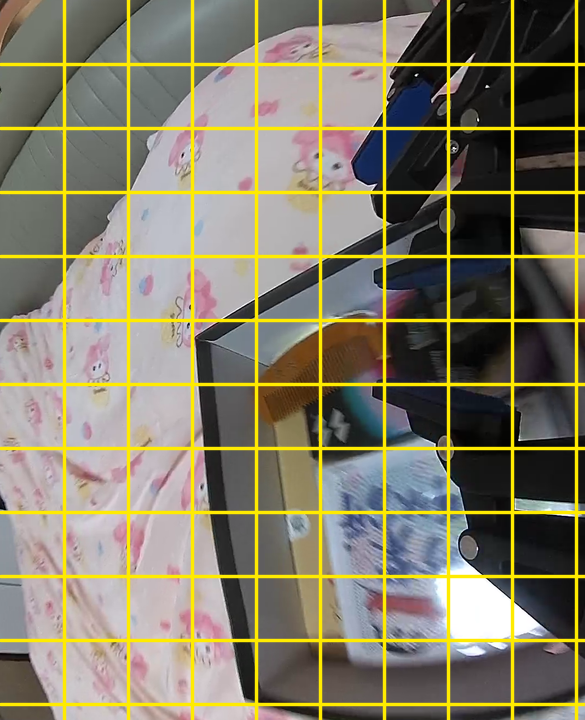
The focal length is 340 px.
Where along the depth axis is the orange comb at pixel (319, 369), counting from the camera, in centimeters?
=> 25.4 centimetres
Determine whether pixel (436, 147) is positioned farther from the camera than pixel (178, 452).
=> no
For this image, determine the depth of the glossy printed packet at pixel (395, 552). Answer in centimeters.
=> 18.6 centimetres
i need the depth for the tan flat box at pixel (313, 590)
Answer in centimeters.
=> 22.5 centimetres
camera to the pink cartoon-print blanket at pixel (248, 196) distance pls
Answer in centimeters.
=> 30.7 centimetres
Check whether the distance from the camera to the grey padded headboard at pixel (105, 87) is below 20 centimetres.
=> no
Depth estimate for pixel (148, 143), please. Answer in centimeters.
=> 47.9 centimetres
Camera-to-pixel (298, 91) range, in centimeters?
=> 26.9 centimetres
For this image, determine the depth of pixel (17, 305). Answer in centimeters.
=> 71.7 centimetres
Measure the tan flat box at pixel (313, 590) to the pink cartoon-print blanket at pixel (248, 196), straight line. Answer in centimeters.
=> 36.6 centimetres
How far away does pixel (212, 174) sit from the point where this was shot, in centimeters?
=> 32.6 centimetres
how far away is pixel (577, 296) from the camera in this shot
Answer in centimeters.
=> 18.8 centimetres
